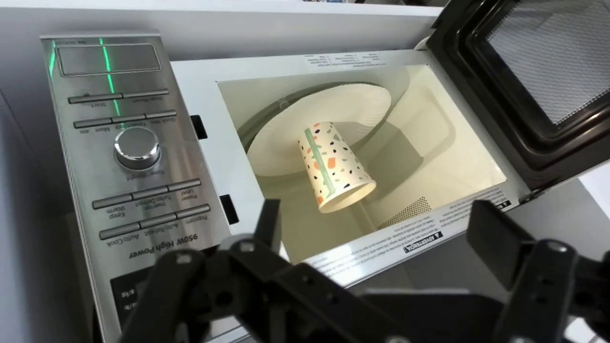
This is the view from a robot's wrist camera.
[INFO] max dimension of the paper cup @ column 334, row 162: 12.5 cm.
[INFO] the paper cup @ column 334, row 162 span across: 7.0 cm.
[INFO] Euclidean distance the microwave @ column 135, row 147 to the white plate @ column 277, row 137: 25.8 cm.
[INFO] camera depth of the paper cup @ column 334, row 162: 47.3 cm.
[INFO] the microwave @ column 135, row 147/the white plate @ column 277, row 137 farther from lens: The white plate.
